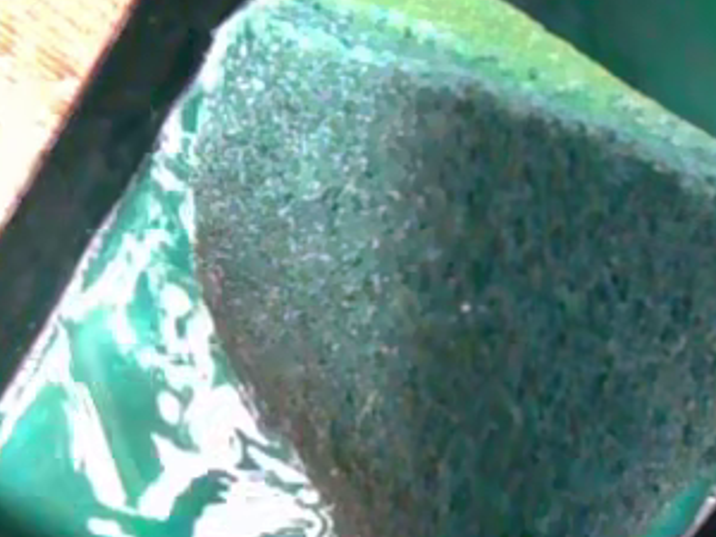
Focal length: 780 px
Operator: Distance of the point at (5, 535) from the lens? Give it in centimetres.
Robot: 21.7 cm
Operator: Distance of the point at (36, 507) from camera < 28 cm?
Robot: yes
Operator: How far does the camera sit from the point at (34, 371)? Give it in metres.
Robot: 0.208 m
